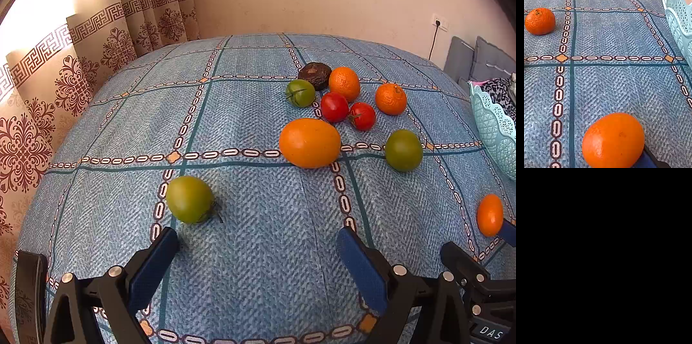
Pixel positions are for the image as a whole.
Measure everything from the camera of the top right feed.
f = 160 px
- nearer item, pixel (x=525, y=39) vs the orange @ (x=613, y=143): orange @ (x=613, y=143)
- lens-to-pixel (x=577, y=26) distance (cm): 21.5
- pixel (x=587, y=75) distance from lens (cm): 15.4
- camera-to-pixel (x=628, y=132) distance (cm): 9.4
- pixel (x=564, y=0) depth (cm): 27.2
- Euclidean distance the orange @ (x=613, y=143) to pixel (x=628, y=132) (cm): 1.2
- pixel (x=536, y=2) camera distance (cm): 26.0
